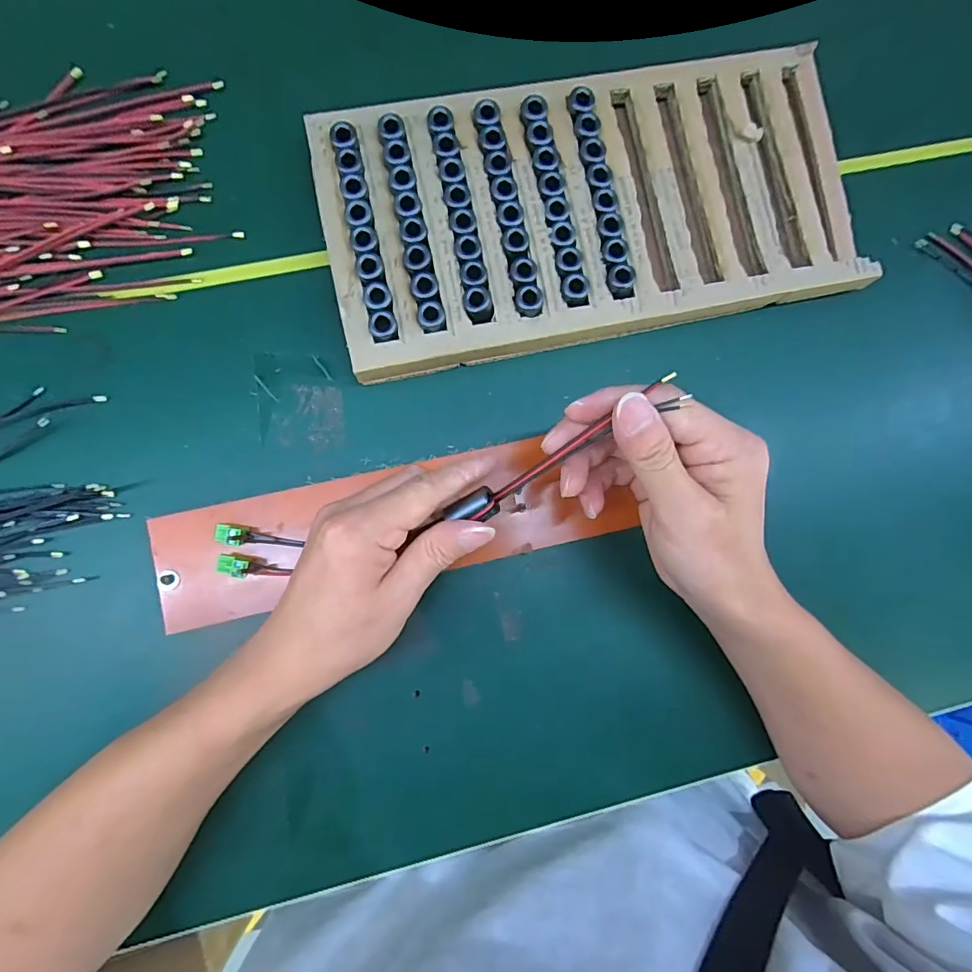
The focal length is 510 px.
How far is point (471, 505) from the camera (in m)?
0.275
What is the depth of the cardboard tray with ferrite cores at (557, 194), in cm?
34.2
